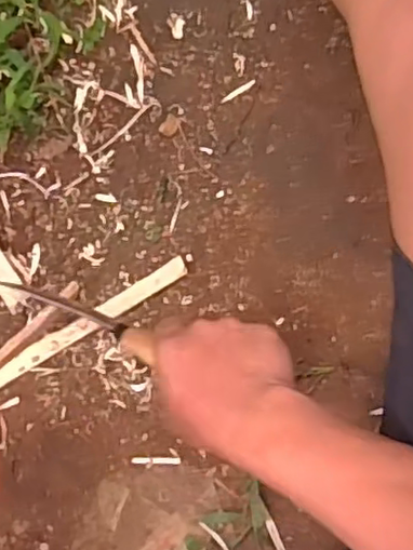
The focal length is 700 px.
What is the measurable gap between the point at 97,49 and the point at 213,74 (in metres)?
0.11

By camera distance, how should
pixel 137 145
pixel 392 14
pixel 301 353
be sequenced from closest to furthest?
pixel 392 14, pixel 301 353, pixel 137 145

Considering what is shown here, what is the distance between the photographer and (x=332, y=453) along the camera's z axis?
369mm

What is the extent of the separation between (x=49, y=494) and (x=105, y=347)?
12.9cm

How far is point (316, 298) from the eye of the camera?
1.780 ft

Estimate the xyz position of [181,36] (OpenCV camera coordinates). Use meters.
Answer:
(-0.021, -0.200, 0.580)

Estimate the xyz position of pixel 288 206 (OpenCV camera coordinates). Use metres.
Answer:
(0.064, -0.053, 0.543)

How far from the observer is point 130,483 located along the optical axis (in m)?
0.58

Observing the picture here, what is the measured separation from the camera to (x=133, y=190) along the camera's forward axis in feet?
1.96

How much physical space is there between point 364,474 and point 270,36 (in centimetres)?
35.5

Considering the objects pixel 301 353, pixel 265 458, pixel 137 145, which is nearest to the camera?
pixel 265 458

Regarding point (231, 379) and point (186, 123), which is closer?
point (231, 379)

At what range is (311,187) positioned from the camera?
0.53 m

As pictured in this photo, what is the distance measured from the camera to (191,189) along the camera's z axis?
1.897 feet

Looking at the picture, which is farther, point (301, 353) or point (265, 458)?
point (301, 353)

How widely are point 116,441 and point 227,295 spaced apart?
153mm

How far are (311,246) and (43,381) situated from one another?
25.3 centimetres

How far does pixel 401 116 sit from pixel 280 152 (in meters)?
0.22

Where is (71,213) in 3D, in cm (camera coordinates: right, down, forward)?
(-11.8, -5.4, 61.4)

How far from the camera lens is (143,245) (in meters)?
0.59

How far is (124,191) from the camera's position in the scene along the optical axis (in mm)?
600

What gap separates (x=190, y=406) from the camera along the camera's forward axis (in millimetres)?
429

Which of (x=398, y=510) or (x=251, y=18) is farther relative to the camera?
(x=251, y=18)
